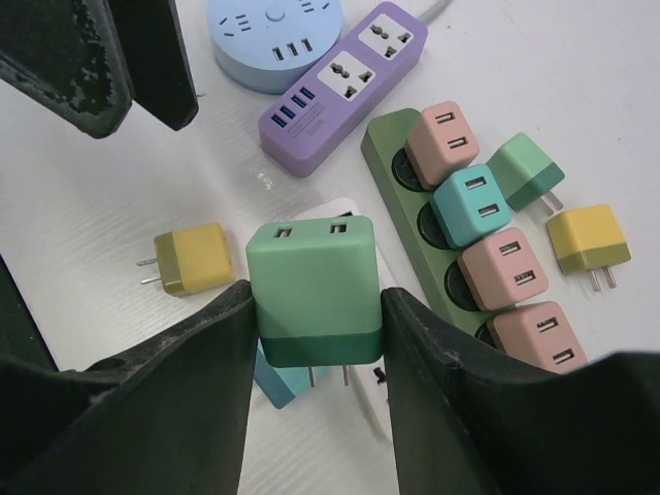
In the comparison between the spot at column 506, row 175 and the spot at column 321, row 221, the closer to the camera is the spot at column 321, row 221.
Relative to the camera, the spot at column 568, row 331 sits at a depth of 21.7 centimeters.
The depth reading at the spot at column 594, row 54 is 36.2 centimeters.
